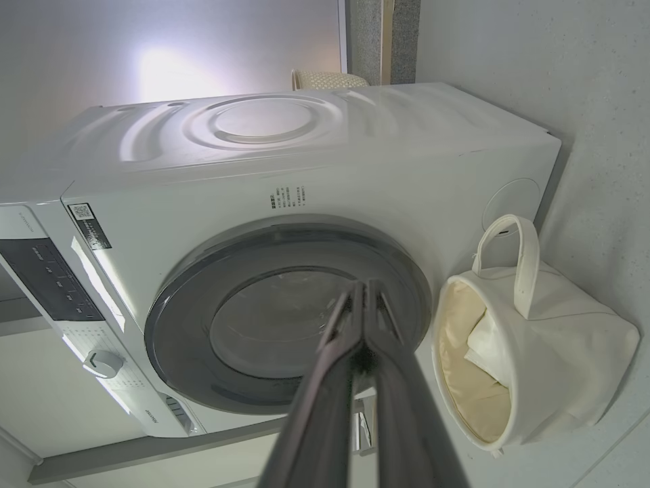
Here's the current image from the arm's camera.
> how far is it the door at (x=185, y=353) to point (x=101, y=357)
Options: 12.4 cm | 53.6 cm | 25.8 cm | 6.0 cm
12.4 cm
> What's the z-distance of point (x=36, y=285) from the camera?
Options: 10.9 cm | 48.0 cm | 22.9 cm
48.0 cm
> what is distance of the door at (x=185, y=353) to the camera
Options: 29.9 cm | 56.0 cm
56.0 cm
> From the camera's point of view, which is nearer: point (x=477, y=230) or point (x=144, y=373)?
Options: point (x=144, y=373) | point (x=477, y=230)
point (x=477, y=230)
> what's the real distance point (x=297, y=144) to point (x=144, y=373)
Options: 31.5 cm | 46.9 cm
46.9 cm
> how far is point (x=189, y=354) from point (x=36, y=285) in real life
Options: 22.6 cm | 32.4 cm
22.6 cm
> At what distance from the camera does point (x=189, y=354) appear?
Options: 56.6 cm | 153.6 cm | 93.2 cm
56.6 cm
